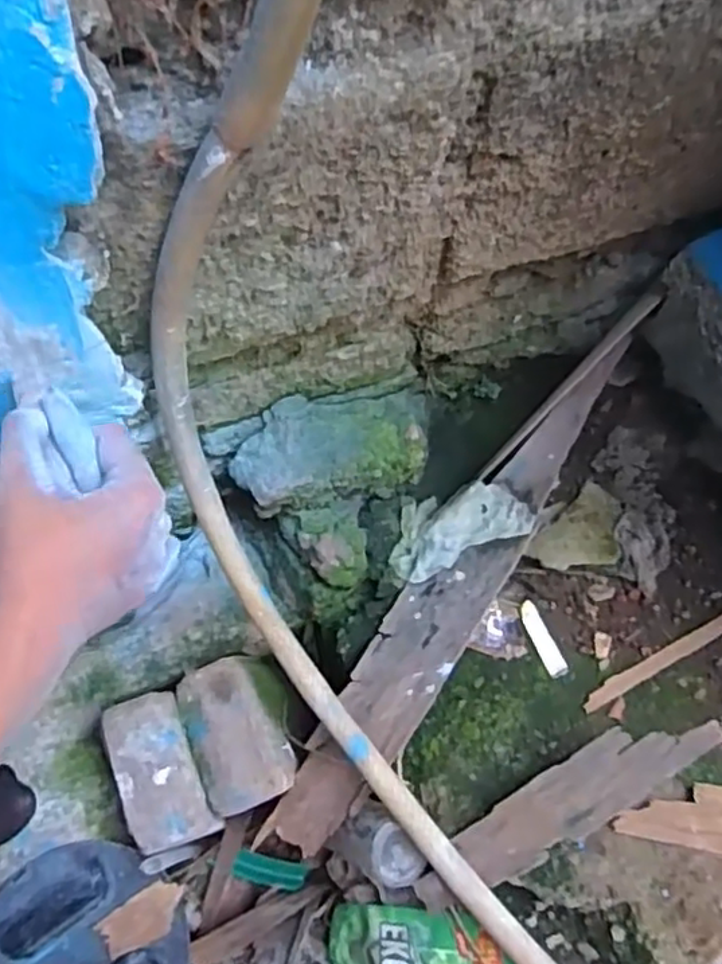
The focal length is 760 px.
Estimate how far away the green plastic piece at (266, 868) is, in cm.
66.0
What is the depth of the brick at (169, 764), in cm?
55.5
